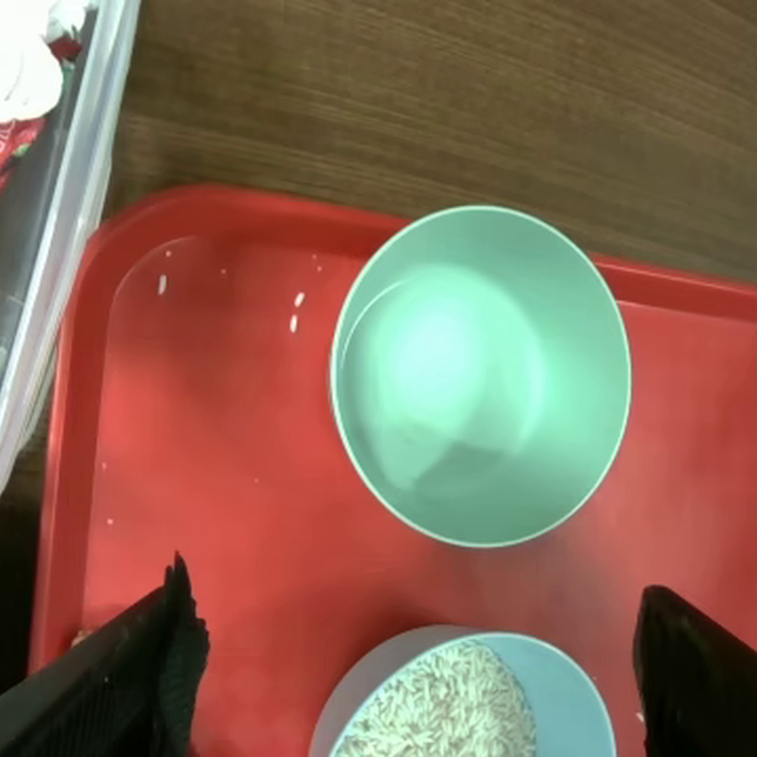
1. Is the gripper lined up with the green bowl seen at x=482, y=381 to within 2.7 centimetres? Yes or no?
no
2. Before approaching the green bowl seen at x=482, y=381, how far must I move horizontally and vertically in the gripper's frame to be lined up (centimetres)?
2.7 centimetres right / 5.6 centimetres down
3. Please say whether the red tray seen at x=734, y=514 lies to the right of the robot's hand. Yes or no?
yes
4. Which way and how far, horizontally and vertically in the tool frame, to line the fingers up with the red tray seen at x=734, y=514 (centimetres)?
16.1 centimetres right / 14.1 centimetres down
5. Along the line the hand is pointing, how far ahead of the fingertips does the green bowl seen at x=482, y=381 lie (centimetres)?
~19.1 centimetres
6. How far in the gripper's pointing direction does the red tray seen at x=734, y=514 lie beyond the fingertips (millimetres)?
~211 millimetres
